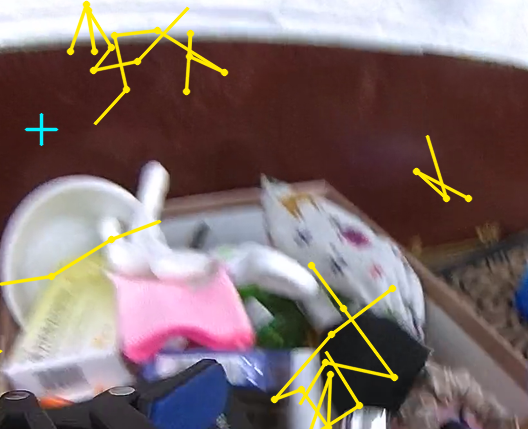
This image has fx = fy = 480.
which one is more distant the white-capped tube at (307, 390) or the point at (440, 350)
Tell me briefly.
Farther: the point at (440, 350)
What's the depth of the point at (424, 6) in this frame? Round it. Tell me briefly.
0.41 metres.
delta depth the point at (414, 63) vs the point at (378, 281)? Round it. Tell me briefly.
Depth difference is 0.13 metres.
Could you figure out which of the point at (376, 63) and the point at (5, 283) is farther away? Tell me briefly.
The point at (376, 63) sits farther back.
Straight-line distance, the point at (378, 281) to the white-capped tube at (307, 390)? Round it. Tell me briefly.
The distance is about 0.09 metres.
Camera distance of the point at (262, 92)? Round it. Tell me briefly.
I'd estimate 0.36 metres.
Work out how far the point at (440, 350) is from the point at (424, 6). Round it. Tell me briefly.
Around 0.31 metres.
